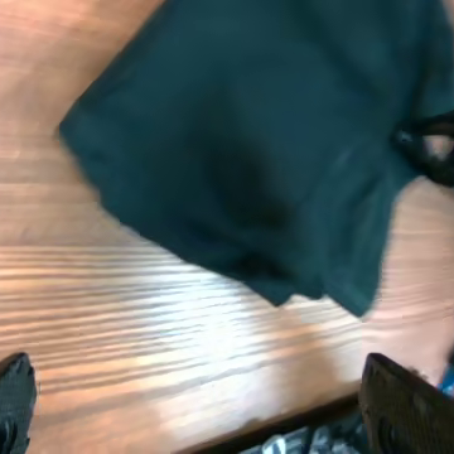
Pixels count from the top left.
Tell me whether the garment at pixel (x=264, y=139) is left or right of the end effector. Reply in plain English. Confirmed: right.
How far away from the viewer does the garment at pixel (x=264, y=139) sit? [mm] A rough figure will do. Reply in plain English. Approximately 302 mm.
